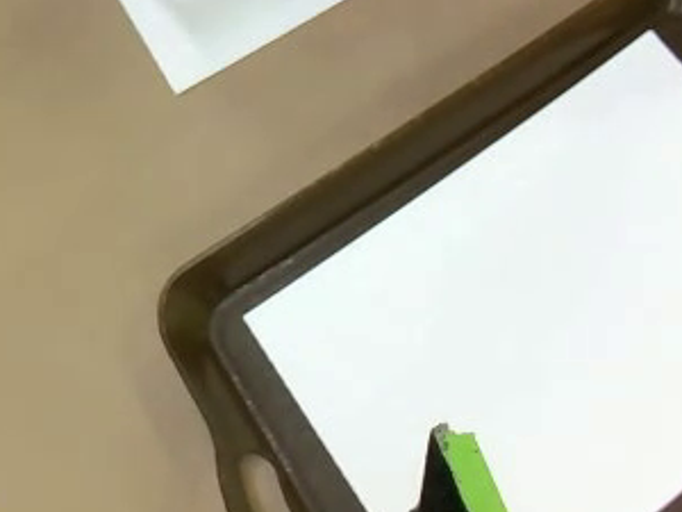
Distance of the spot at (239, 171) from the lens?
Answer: 18.8 inches
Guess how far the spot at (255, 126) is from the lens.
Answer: 19.2 inches
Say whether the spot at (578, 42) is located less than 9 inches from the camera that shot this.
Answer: No
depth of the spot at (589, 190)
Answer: 17.8 inches
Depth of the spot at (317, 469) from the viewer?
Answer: 16.5 inches
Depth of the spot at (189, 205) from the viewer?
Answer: 18.7 inches
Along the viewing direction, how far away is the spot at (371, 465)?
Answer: 16.4 inches
